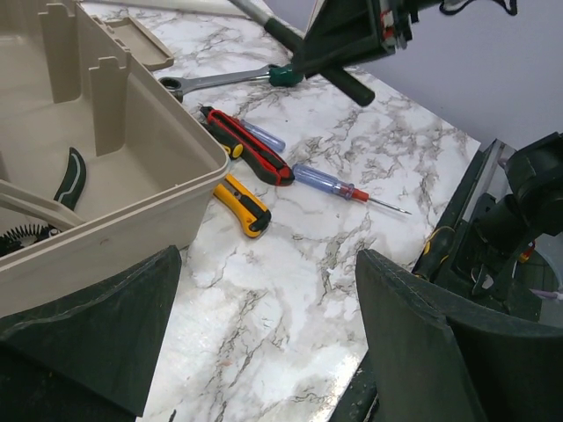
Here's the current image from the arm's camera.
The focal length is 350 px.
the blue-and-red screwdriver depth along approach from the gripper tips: 0.236 m
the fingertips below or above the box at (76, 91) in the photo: Below
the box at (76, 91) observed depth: 0.404 m
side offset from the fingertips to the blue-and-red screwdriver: Right: 0.040 m
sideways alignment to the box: Left: 0.239 m
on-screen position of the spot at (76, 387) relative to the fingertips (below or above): Below
